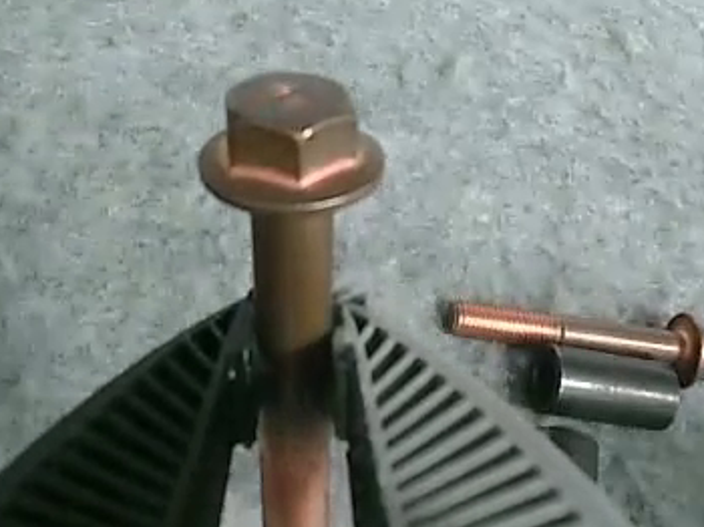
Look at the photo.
From the camera's point of view, is point 19,224 more than 0.3 m away? Answer in JSON.
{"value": false}

From the camera's point of view, is the copper bolt seen at 288,246 more than 0.2 m away? Answer in JSON.
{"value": false}

From the camera's point of view, is point 534,224 more than 0.15 m away? Answer in JSON.
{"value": true}

From the camera's point of view, is point 294,43 more than 0.4 m away? Answer in JSON.
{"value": false}

From the camera's point of view, is point 642,35 more than 0.1 m away? Answer in JSON.
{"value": true}

From the camera's point of view, is point 594,397 more than 0.32 m away? Answer in JSON.
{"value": false}

Tell me how far it is between point 294,43 and the copper bolt seen at 288,246. (in meters) Answer in JSON.
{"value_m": 0.178}

Going by depth from the camera, is point 334,159 the nearer one relative to point 690,3? Answer in JSON.
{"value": true}

